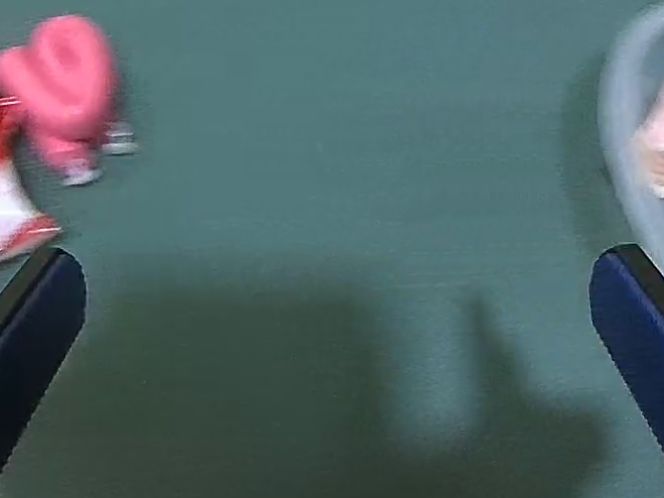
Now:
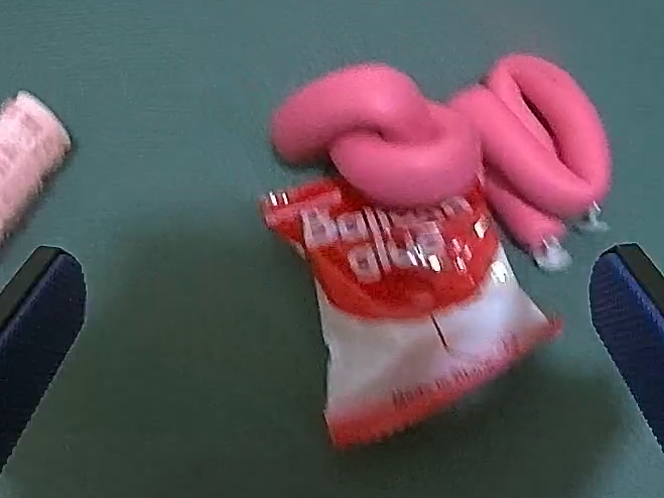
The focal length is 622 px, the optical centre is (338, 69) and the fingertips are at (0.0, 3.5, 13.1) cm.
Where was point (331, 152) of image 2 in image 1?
out of view
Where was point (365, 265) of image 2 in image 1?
out of view
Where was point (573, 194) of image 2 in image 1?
[65, 115]
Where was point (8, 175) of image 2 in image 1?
out of view
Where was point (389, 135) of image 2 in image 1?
out of view
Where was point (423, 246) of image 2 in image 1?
out of view
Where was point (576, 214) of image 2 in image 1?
[85, 133]
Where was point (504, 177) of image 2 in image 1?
[27, 112]
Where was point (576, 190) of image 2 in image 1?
[67, 112]
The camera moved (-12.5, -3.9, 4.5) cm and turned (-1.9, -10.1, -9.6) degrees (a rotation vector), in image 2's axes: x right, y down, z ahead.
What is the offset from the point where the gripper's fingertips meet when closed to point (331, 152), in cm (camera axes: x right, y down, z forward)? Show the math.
Same point in image 1: out of view, so can't triangulate
Depth ≈ 16.4 cm
Right of the camera = (x − centre x) × depth / focal length = (331 − 338) × 16.4 / 622 = -0.2 cm
Down from the camera = (y − centre y) × depth / focal length = (152 − 69) × 16.4 / 622 = 2.2 cm
Offset = (right, down, depth) − fingertips = (-0.2, 2.2, 16.4) − (0.0, 3.5, 13.1) = (-0.2, -1.3, 3.3) cm
Between the fingers? no
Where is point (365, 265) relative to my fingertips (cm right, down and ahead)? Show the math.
Same point in image 1: out of view, so can't triangulate
Depth ≈ 15.5 cm
Right of the camera ≈ 0.7 cm
Down from the camera ≈ 5.1 cm
Offset = (right, down, depth) − fingertips = (0.7, 5.1, 15.5) − (0.0, 3.5, 13.1) = (0.7, 1.6, 2.4) cm
Between the fingers? no
